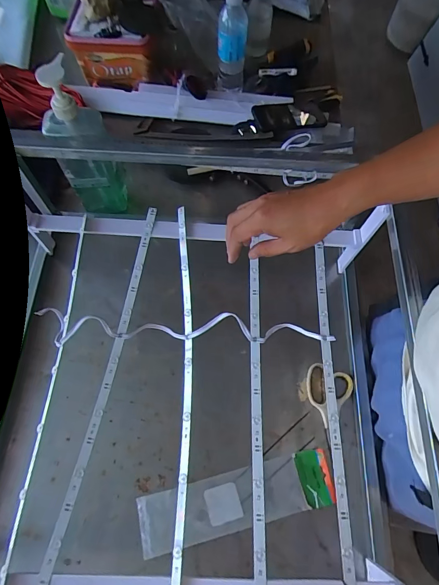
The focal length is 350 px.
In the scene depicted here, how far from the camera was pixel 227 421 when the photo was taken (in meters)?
0.581

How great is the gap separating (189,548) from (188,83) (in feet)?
2.859

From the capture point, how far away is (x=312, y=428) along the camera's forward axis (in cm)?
57.2

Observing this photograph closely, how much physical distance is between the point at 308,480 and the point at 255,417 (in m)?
0.156

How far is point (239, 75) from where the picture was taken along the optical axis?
0.781 meters

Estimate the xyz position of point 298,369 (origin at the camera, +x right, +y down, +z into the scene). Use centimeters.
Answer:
(14.2, 13.8, 62.2)

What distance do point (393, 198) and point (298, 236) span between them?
0.358ft

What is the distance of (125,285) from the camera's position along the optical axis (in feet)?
2.166

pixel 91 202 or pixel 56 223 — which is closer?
pixel 56 223

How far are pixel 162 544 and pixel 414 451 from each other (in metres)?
0.370

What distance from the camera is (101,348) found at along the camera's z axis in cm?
62.5

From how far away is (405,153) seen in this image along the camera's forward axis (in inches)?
14.32

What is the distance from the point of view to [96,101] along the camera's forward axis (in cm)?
78.1

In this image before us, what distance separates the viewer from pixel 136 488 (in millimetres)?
532

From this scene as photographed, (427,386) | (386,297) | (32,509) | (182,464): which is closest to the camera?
(427,386)

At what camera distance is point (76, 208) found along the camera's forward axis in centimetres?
73.2

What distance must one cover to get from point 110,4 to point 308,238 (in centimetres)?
71.0

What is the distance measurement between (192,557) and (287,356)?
0.337 m

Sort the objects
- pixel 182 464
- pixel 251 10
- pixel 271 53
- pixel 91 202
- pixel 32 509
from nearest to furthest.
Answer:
pixel 182 464 → pixel 32 509 → pixel 91 202 → pixel 251 10 → pixel 271 53

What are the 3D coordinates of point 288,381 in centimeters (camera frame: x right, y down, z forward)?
(12.0, 15.6, 60.7)

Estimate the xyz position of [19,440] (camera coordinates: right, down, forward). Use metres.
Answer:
(-0.319, 0.237, 0.555)

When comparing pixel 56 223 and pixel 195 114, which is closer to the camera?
pixel 56 223

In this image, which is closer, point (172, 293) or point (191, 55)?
point (172, 293)
